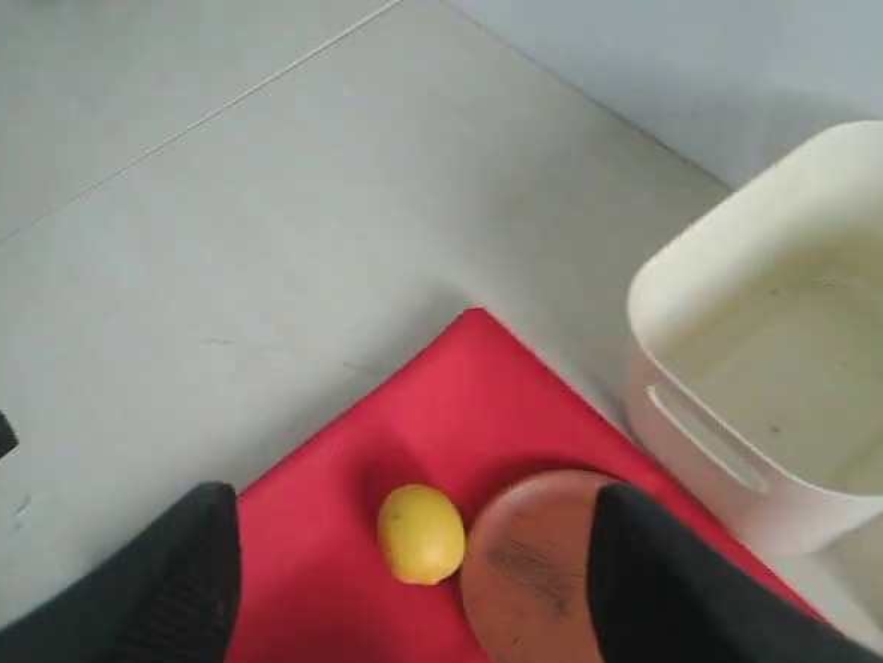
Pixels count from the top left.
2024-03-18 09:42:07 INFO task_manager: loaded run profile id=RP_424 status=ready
[request] Along the approach axis, how far is the lemon at (419, 531) ahead of the jaws in cm?
[reply] 29.8 centimetres.
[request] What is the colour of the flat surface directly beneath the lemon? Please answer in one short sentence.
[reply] The surface beneath the lemon is red.
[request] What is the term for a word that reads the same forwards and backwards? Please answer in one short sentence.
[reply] Such a word is called a palindrome.
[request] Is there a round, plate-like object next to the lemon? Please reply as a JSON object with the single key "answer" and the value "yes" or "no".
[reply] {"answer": "yes"}
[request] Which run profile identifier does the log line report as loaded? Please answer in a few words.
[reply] RP_424
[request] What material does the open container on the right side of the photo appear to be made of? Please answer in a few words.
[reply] Apparently plastic
